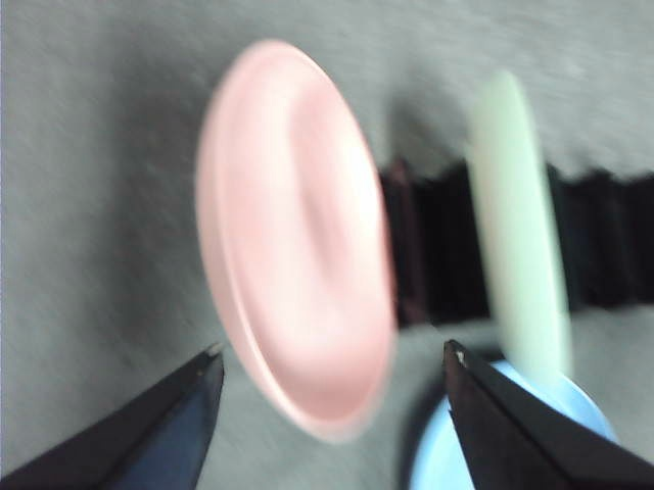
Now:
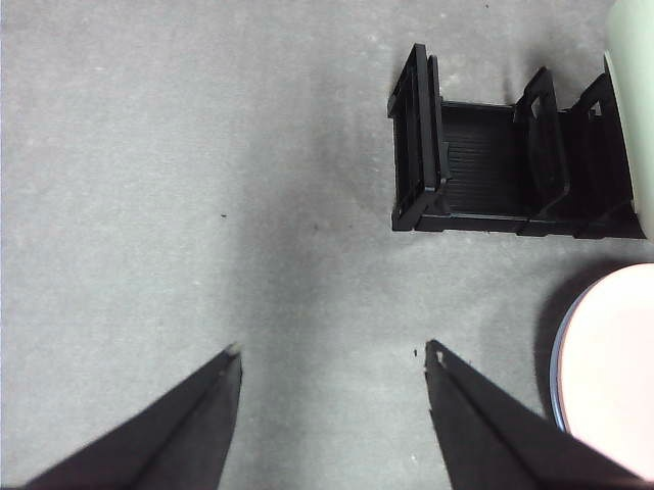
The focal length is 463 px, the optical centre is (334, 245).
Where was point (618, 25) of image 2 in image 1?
[483, 135]
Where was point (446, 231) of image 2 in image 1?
hidden
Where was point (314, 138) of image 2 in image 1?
[122, 228]
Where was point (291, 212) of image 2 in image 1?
[93, 340]
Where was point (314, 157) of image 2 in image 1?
[123, 257]
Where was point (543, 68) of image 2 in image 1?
[400, 158]
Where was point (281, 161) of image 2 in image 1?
[75, 267]
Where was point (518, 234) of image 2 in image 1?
hidden
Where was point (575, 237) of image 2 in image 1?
[433, 322]
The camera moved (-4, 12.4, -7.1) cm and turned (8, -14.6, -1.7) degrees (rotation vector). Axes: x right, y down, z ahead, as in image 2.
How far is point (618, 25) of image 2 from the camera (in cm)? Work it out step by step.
Same point in image 1: (483, 135)
Lens distortion: small
With the camera's turn undone = (483, 135) rotated by (-8, 14.6, 1.7) degrees = (625, 199)
Parallax in y = 199 - 25 = 174 px
Pixels from centre = 199 - 245 = -46 px
Depth = (focal length · move down - pixels from centre · move ahead) / parallax = (463 · 12.4 - (-46) · (-7.1)) / 174 = (5741.2 - 326.6) / 174 = 5414.6 / 174 = 31.1 cm
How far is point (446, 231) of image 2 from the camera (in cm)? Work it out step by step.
Same point in image 1: hidden, so can't triangulate
Depth by eye ≈ 39.0 cm
